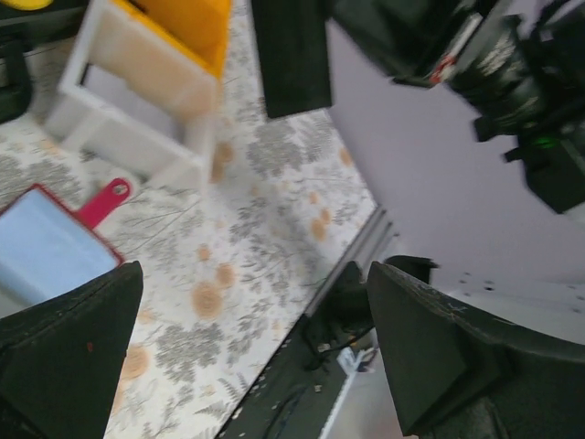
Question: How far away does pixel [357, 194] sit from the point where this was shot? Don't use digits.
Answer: seven hundred eighty-six millimetres

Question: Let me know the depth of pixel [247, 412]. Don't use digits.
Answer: four hundred twenty-one millimetres

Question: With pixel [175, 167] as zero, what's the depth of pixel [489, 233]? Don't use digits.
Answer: four hundred seven millimetres

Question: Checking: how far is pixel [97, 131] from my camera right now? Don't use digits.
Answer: three hundred thirty-seven millimetres

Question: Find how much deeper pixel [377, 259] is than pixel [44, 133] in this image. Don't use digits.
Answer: four hundred nineteen millimetres

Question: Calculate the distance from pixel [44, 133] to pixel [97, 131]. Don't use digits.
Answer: fifty-five millimetres

